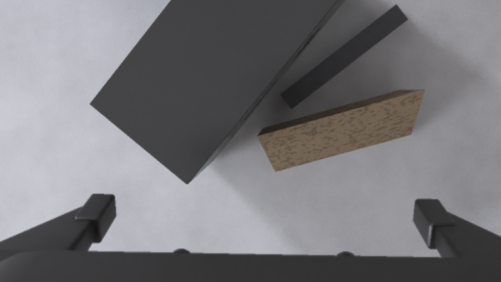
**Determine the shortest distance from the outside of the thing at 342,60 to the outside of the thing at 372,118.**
0.7 centimetres

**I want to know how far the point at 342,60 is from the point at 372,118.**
5.3 centimetres

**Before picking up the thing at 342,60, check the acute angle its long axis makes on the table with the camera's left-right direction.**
38 deg

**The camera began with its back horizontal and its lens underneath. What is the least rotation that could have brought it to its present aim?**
7 deg

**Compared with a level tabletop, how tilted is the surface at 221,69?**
0 deg

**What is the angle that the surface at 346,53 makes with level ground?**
0 deg

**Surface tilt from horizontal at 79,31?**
0 deg

